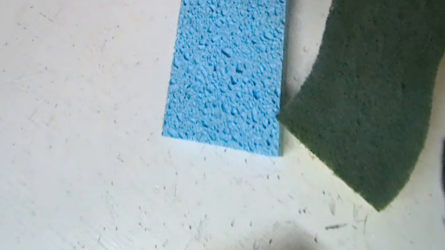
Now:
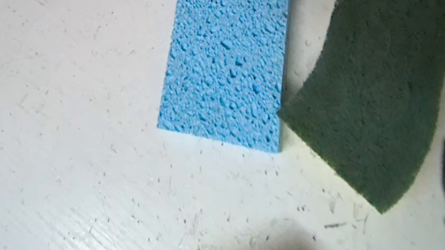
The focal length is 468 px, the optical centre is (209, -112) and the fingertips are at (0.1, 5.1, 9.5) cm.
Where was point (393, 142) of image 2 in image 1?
[387, 141]
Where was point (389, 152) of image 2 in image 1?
[384, 151]
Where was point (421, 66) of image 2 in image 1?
[413, 66]
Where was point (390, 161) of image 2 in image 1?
[386, 159]
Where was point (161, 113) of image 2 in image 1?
[166, 122]
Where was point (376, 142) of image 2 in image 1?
[371, 142]
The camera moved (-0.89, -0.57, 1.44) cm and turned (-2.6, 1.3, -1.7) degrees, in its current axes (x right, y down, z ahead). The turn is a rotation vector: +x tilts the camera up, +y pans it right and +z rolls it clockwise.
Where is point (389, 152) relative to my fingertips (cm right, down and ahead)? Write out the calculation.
Same point in image 1: (384, 151)
Lens distortion: small
With the camera's turn undone = (384, 151) rotated by (2.6, -1.3, 1.7) degrees = (361, 127)
Disparity in x = 361 − 389 = -28 px
Pixels from centre = 361 − 209 = 152 px
Depth = (focal length × move right − pixels from centre × move ahead) / disparity = (468 × (-0.89) − 152 × 1.44) / (-28) = (-416.52 − 218.88) / (-28) = -635.4 / (-28) = 22.7 cm
Right of the camera ≈ 8.7 cm
Down from the camera ≈ 12.0 cm
Offset = (right, down, depth) − fingertips = (8.7, 12.0, 22.7) − (0.1, 5.1, 9.5) = (8.6, 6.9, 13.2) cm
Would the fingertips close on that exact spot? no
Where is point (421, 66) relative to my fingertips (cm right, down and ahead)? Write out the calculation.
Same point in image 1: (413, 66)
Lens distortion: small
With the camera's turn undone = (413, 66) rotated by (2.6, -1.3, 1.7) degrees = (392, 46)
Disparity in x = 392 − 421 = -29 px
Pixels from centre = 392 − 209 = 183 px
Depth = (focal length × move right − pixels from centre × move ahead) / disparity = (468 × (-0.89) − 183 × 1.44) / (-29) = (-416.52 − 263.52) / (-29) = -680.04 / (-29) = 23.4 cm
Right of the camera ≈ 10.7 cm
Down from the camera ≈ 8.4 cm
Offset = (right, down, depth) − fingertips = (10.7, 8.4, 23.4) − (0.1, 5.1, 9.5) = (10.6, 3.3, 13.9) cm
Would the fingertips close on that exact spot? no
